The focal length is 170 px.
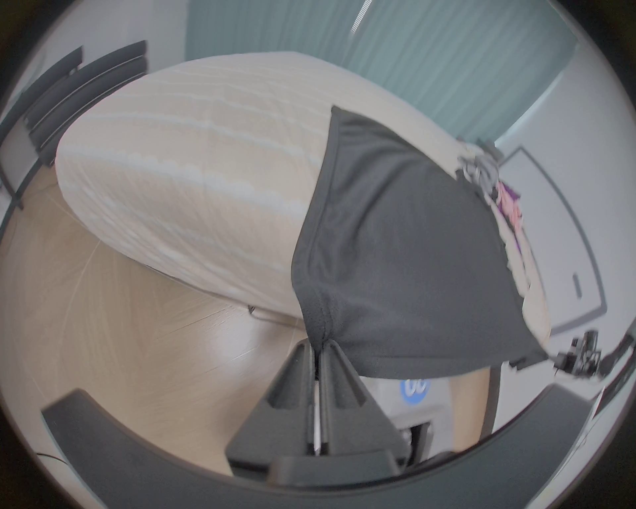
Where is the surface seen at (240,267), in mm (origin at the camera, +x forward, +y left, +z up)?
(214, 101, -17)

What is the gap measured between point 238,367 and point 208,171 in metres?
0.49

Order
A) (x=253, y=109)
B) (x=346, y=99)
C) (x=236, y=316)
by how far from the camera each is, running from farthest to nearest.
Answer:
(x=236, y=316) > (x=346, y=99) > (x=253, y=109)

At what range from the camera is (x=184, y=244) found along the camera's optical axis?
0.20 m

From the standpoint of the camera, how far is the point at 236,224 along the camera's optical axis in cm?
15.6

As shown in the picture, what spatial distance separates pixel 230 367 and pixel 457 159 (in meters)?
1.14

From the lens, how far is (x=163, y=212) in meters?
0.15

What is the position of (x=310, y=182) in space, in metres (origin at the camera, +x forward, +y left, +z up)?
(0.171, 0.008, 0.075)

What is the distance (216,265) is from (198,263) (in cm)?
3.8

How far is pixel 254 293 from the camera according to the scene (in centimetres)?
28.3

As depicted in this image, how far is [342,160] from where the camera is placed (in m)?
0.20

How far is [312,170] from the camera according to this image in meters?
0.18

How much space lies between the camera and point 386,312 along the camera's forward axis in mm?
144

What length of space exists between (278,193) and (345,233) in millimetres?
73

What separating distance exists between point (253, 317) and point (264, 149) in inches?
18.09

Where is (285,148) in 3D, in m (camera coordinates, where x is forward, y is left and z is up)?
(0.179, 0.038, 0.123)

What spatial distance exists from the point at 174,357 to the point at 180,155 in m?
0.51

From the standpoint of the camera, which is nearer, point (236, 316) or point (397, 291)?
point (397, 291)

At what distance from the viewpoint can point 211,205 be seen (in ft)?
0.48

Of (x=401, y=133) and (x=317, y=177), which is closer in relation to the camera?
(x=317, y=177)

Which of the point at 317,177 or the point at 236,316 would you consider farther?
the point at 236,316

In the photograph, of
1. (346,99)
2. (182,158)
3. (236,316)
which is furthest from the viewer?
(236,316)

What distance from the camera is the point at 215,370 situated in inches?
14.90
